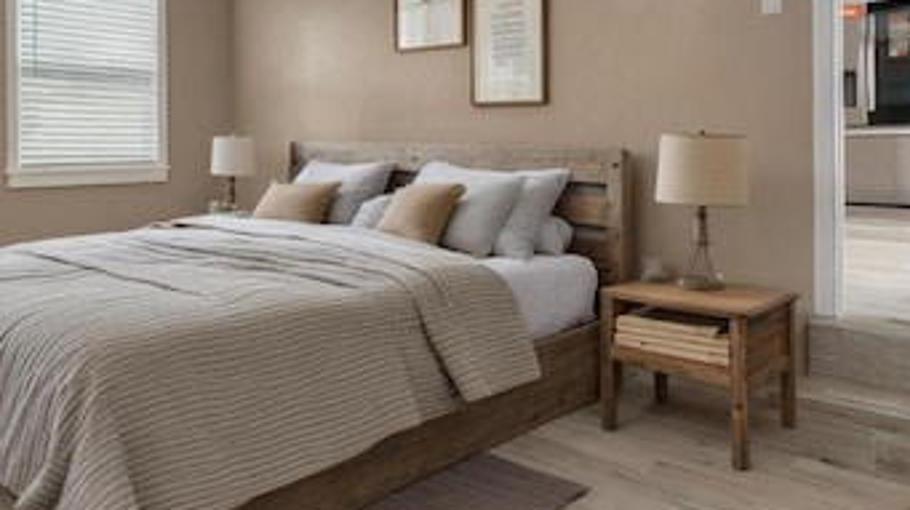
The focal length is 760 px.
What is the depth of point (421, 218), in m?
3.436
